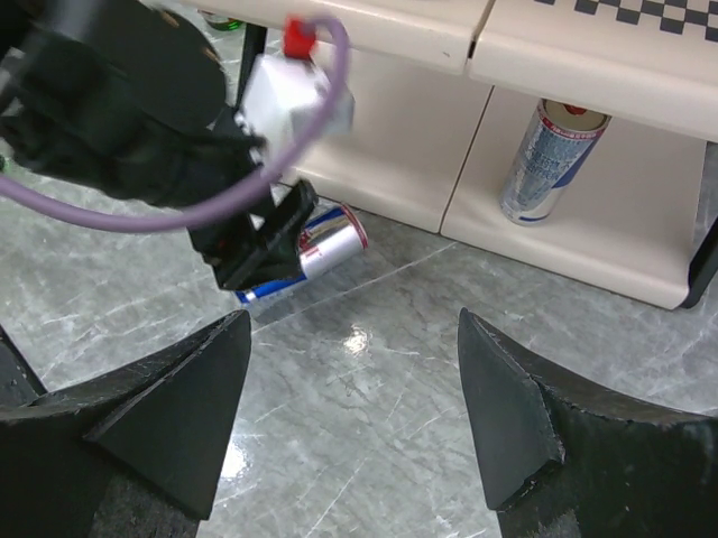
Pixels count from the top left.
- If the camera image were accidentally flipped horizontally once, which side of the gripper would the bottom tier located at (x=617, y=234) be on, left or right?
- left
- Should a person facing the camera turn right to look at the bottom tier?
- no
